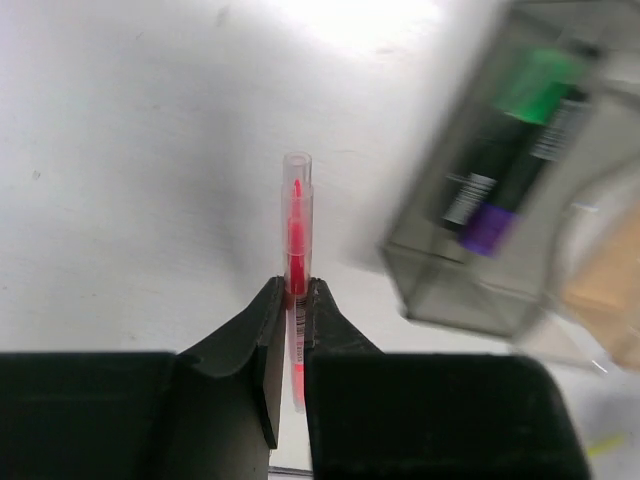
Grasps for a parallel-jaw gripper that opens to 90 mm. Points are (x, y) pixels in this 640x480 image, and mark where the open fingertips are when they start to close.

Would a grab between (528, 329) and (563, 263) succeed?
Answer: No

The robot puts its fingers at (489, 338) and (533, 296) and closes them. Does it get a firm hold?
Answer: No

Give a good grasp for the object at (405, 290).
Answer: [[460, 336], [467, 278]]

